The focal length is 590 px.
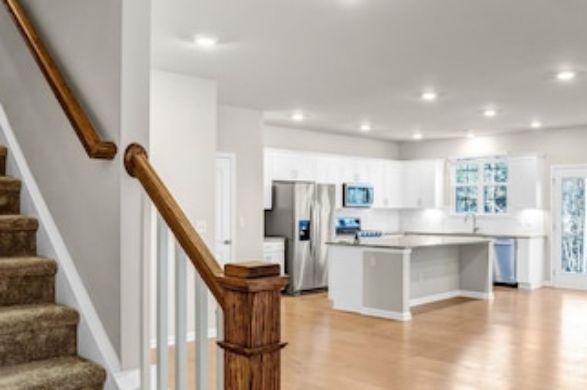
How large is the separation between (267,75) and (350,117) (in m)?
2.76

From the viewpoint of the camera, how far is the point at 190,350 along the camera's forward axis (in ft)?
17.2

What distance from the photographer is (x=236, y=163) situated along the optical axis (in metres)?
7.33

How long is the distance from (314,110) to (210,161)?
7.13ft

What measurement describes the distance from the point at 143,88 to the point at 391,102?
5274mm

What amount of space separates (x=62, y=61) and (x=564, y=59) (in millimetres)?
4129

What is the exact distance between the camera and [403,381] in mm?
4347

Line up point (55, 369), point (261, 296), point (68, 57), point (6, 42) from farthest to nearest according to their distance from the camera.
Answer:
point (6, 42)
point (68, 57)
point (55, 369)
point (261, 296)

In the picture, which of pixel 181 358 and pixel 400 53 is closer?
pixel 181 358

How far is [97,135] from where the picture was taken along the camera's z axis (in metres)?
2.30

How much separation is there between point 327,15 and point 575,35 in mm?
1881

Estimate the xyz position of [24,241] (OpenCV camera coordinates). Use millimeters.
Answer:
(-1202, 214, 2744)

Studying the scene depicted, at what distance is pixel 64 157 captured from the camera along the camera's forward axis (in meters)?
2.63

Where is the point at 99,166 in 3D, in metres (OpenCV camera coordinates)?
(-0.75, -0.11, 2.36)

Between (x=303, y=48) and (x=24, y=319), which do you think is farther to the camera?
(x=303, y=48)

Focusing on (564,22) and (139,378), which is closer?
(139,378)

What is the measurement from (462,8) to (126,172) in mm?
2624

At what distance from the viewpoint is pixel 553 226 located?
945 cm

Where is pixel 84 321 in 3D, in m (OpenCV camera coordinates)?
(-0.80, 0.49, 2.33)

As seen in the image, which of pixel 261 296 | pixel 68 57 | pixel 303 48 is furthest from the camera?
pixel 303 48

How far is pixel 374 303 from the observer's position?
23.1ft

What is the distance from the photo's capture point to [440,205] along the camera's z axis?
35.2 feet

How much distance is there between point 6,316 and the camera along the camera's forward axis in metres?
2.25
